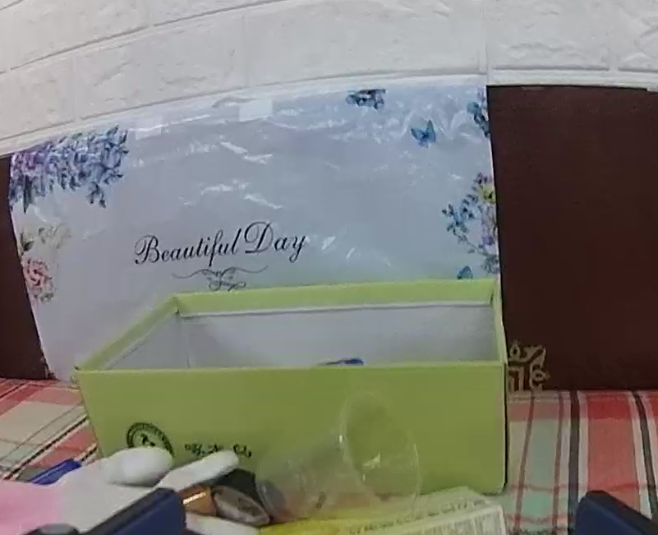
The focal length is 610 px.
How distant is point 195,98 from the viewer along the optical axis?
534mm

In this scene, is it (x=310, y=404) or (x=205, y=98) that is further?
(x=205, y=98)

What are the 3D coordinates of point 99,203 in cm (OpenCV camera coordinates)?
(-22.0, -6.6, 55.8)

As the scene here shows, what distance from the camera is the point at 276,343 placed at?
51.1cm

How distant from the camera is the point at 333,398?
0.339 metres

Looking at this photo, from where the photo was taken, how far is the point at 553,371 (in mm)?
468

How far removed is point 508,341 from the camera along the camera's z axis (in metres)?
0.474

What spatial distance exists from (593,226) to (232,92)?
1.060ft

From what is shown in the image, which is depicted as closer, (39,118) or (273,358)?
(273,358)

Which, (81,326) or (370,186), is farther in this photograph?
(81,326)

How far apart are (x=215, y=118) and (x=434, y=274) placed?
22.7 centimetres

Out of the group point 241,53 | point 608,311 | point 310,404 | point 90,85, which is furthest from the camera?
point 90,85

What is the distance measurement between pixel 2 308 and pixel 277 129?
1.301 ft

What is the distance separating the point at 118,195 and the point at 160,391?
0.252 metres

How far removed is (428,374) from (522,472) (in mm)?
103

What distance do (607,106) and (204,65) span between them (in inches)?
13.43

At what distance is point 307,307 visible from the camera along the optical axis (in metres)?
0.497

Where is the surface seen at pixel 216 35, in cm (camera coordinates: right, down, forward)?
(-10.2, -20.9, 51.6)

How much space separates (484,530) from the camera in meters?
0.260

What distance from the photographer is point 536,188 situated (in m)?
0.443

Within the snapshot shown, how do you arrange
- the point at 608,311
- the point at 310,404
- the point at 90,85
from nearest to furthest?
the point at 310,404 < the point at 608,311 < the point at 90,85

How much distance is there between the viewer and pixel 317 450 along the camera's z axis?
0.331 meters

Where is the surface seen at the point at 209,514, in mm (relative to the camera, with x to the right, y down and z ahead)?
(-71, 140, 327)
